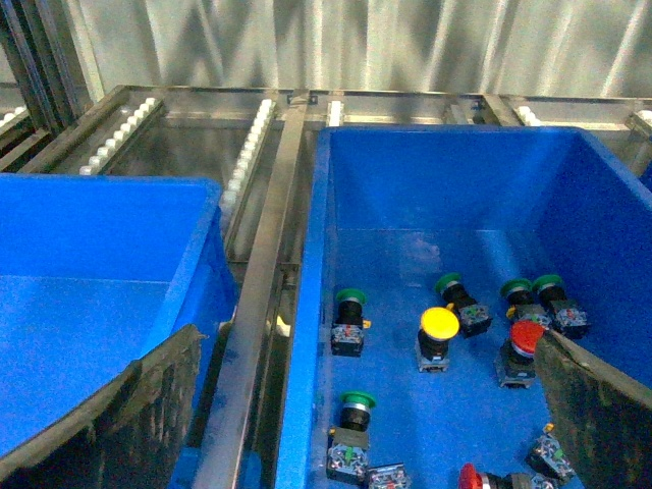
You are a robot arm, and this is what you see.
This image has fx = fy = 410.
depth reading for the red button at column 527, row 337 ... 39.7 centimetres
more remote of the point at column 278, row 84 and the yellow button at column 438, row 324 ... The point at column 278, row 84
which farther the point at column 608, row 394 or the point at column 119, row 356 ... The point at column 119, row 356
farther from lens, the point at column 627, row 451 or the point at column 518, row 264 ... The point at column 518, row 264
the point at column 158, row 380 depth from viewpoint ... 8.0 centimetres
